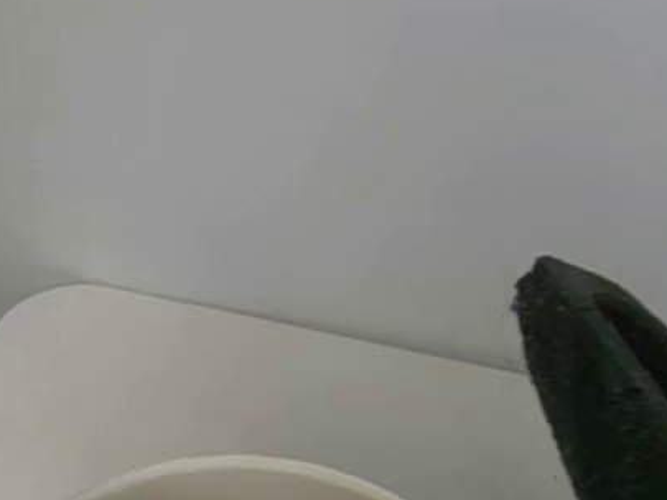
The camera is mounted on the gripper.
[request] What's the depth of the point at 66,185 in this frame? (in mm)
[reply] 313 millimetres
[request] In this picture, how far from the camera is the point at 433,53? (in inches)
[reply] 10.7 inches
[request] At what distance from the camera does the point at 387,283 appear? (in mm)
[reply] 314 millimetres
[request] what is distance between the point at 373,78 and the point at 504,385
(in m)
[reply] 0.101 metres
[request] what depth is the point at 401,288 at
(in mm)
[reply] 315 millimetres
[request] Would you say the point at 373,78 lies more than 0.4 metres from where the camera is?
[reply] no
